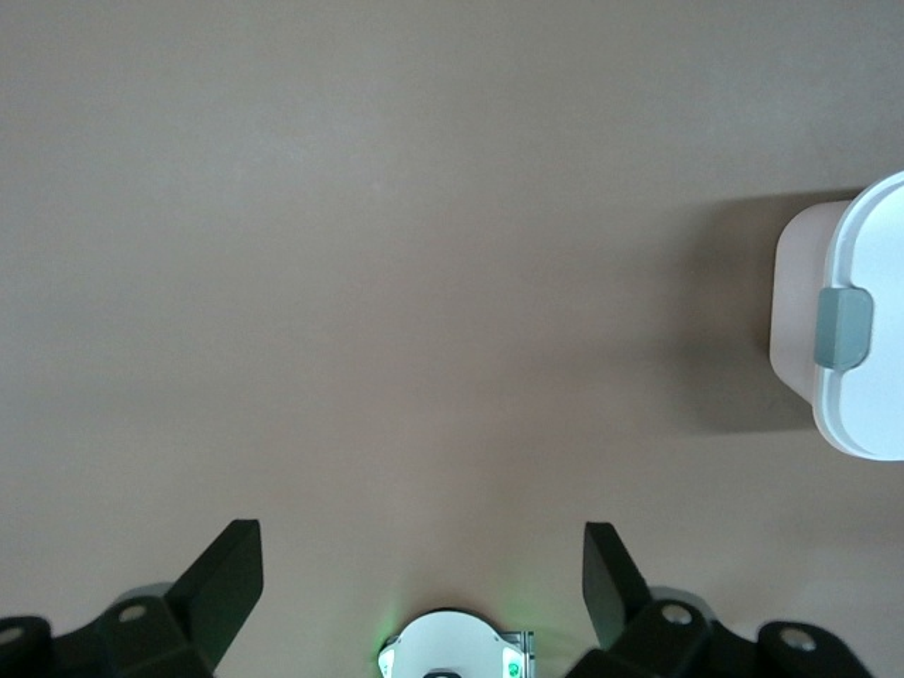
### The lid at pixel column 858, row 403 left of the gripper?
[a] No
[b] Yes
[a]

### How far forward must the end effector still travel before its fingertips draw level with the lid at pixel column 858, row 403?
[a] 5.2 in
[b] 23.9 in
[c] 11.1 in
[c]

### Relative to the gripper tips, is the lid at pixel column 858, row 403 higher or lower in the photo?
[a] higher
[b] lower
[a]

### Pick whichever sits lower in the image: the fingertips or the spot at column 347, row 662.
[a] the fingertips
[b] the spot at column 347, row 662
[b]

